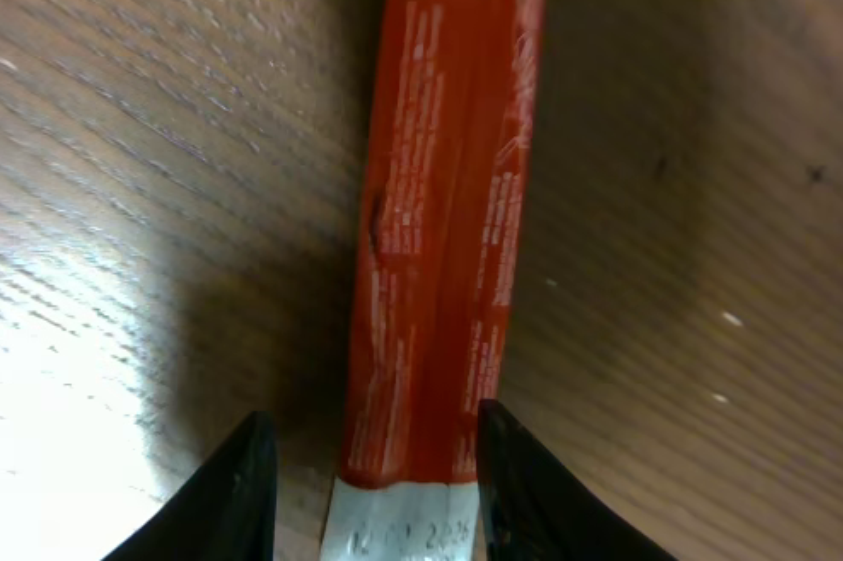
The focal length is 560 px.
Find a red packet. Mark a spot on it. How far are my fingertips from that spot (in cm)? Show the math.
Where the fingertips would meet: at (362, 455), depth ≈ 9.5 cm
Red packet: at (449, 142), depth ≈ 8.7 cm
Forward = object depth - fingertip depth = 8.7 - 9.5 = -0.8 cm
Right of the fingertips ≈ 1.4 cm
Down from the fingertips ≈ -5.2 cm
Total distance = sqrt(forward^2 + right^2 + down^2) = sqrt((-0.8)^2 + 1.4^2 + (-5.2)^2) = 5.4 cm
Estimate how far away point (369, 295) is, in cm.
8.9
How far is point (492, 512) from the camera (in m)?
0.09
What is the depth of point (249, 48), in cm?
9.1
